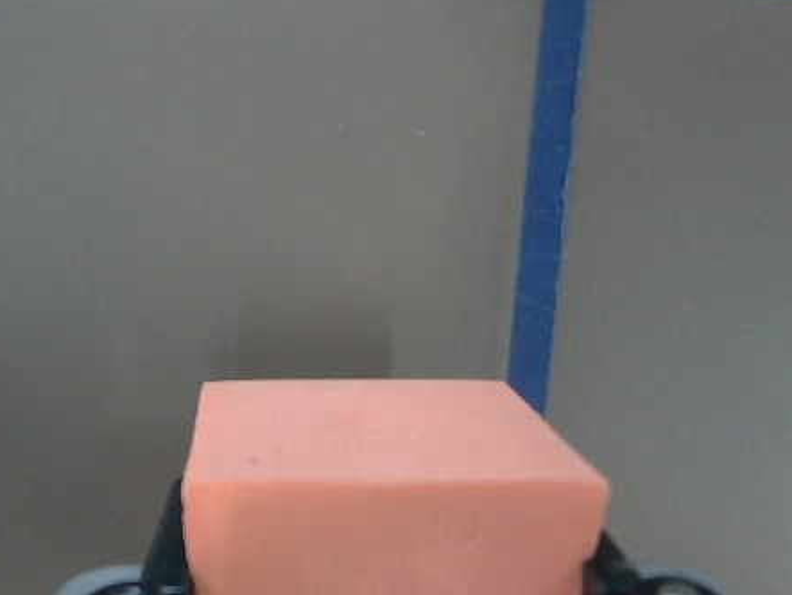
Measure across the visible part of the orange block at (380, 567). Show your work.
Physical size ~ 5.7 cm
Opposite edges: (190, 567), (579, 567)
Size in pixels = 579 - 190 = 389 px
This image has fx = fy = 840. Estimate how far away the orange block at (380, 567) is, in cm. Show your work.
Distance from the camera = focal length * physical size / size in pixels = 840 * 5.7 / 389 = 12.3 cm
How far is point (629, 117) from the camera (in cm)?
18.6
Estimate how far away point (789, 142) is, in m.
0.190
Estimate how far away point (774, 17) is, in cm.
18.5
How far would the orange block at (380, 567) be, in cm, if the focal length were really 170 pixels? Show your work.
Distance from the camera = focal length * physical size / size in pixels = 170 * 5.7 / 389 = 2.5 cm
